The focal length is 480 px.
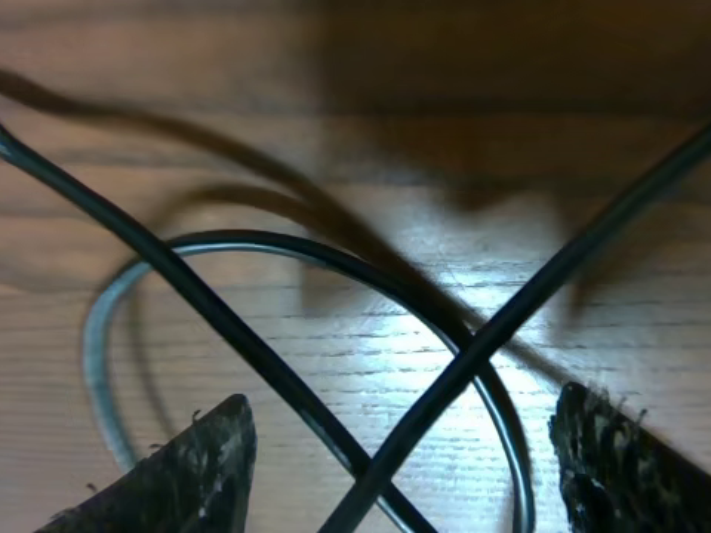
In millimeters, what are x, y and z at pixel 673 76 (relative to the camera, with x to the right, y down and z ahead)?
(53, -32, 75)

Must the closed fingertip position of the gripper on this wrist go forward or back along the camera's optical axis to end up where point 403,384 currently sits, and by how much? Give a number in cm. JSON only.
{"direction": "forward", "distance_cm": 2.1}

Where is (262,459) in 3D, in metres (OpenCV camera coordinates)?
(-0.026, 0.056, 0.140)

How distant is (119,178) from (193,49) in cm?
3.5

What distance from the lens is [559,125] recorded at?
0.083 m

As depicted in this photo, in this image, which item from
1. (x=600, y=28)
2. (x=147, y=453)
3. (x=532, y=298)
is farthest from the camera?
(x=147, y=453)

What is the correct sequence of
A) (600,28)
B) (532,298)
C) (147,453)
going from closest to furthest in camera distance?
(600,28) → (532,298) → (147,453)

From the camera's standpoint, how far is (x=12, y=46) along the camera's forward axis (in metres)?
0.103

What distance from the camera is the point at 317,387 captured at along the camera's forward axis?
123mm

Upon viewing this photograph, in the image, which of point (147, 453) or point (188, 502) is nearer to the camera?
point (188, 502)

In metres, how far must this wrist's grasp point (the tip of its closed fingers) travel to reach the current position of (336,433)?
0.031

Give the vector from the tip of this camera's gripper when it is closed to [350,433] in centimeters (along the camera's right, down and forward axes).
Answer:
(-0.8, 0.9, 3.2)

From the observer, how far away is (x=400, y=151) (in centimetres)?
9.2

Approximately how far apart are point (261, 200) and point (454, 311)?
48 mm

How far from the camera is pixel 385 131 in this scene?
9.1cm

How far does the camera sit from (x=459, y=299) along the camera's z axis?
0.336 feet

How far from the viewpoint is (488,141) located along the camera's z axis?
0.087 metres

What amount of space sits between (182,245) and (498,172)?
0.232ft

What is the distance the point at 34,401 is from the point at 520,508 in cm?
14.6

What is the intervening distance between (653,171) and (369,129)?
5.2 centimetres

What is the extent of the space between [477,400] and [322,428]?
0.129 feet

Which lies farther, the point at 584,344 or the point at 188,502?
the point at 584,344

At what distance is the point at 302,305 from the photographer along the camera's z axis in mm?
113

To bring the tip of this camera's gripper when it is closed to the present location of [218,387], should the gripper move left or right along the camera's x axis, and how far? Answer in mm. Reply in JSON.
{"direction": "left", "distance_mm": 44}

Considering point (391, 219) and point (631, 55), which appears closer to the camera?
point (631, 55)

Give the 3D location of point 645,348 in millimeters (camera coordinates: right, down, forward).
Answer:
(61, 17, 97)

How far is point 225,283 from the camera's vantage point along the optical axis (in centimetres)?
11.6
